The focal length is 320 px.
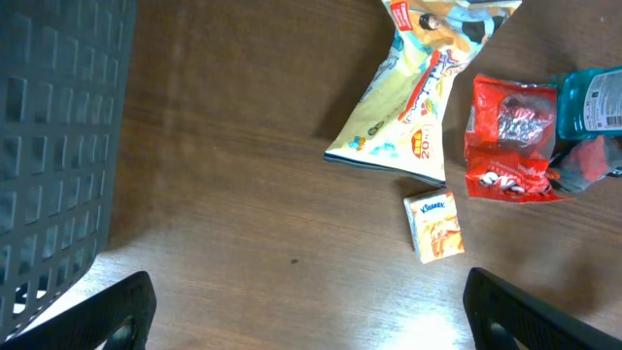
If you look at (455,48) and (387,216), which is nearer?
(455,48)

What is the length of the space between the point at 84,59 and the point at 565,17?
0.497 metres

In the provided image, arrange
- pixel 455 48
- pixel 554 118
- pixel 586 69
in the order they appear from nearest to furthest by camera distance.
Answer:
pixel 455 48 < pixel 554 118 < pixel 586 69

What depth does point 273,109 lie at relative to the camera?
14.19 inches

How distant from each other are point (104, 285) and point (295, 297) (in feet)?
0.753

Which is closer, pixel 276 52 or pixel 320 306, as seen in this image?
pixel 276 52

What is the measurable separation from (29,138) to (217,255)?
0.725 ft

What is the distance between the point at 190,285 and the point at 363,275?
0.688 ft

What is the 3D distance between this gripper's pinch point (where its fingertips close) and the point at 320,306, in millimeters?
320

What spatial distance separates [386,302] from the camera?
0.392 m

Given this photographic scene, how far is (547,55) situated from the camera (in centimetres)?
36.7

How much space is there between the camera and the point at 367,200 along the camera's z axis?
0.376 m

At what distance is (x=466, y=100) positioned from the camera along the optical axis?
1.209 feet

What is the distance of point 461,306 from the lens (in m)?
0.398

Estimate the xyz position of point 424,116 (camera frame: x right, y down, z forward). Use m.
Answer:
(0.118, -0.062, 0.331)

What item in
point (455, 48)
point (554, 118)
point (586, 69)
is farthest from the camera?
point (586, 69)

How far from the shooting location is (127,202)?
0.364 metres

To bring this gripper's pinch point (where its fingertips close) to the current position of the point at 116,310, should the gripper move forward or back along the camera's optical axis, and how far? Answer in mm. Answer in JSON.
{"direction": "back", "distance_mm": 18}

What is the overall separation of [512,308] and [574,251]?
436 millimetres

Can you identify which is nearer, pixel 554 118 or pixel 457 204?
pixel 554 118

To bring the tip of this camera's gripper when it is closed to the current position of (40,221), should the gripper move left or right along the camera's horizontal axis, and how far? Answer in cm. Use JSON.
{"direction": "left", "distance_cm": 19.8}

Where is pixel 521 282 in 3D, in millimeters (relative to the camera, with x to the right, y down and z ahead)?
(266, 136, 397)

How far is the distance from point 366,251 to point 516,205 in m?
0.193

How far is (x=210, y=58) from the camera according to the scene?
1.153ft

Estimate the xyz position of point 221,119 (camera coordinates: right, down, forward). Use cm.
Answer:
(-10.3, -6.4, 35.9)

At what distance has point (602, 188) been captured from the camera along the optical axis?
387 mm

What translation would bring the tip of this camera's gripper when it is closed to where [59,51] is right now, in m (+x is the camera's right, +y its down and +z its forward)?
(-0.176, -0.121, 0.123)
